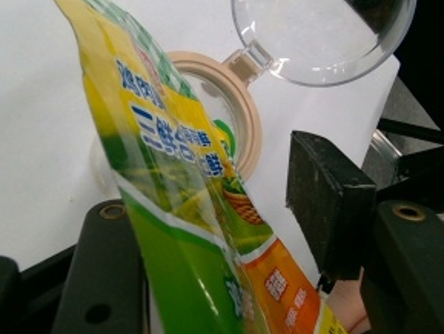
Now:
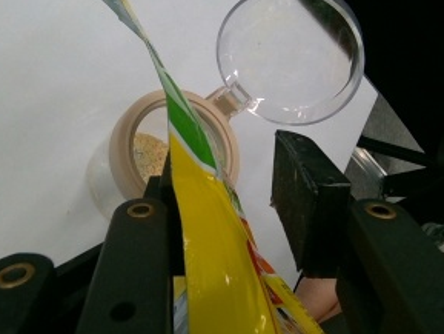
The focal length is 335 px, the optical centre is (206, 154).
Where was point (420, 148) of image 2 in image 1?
[435, 126]
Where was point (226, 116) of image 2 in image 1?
[244, 82]
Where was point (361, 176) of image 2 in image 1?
[375, 157]
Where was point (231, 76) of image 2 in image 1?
[247, 30]
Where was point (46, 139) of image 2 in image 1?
[44, 119]
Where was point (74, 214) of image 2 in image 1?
[78, 201]
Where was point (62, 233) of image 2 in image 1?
[65, 222]
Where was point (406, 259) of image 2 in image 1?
on the gripper
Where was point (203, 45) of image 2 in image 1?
[211, 14]
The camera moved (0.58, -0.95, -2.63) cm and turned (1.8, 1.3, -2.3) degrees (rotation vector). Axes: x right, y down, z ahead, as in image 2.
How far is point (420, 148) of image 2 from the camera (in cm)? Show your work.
Same point in image 1: (435, 126)
Lens distortion: small
With the camera's turn undone = (435, 126) rotated by (-1.8, -1.3, 2.3) degrees = (424, 146)
Shift in x = 424 - 420 = 4 px, too small to triangulate
Depth: about 139.8 cm
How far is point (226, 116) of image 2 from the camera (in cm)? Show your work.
Same point in image 1: (244, 82)
Lens distortion: small
With the camera's turn undone = (244, 82) rotated by (-1.8, -1.3, 2.3) degrees = (239, 95)
Shift in y = 95 - 116 = -21 px
Pixels from centre = 95 - 154 = -59 px
Depth = (focal length * move down - pixels from centre * move ahead) / shift = (335 * (-0.95) - (-59) * (-2.63)) / (-21) = (-318.25 - 155.17) / (-21) = -473.42 / (-21) = 22.5 cm
